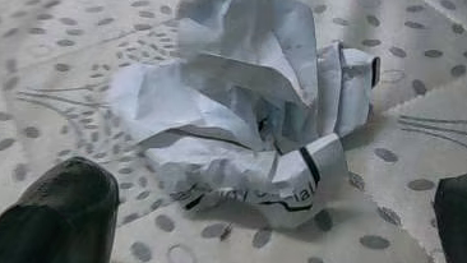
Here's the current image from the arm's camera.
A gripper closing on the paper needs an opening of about 6.3cm.
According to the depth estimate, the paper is 16.0cm from the camera.
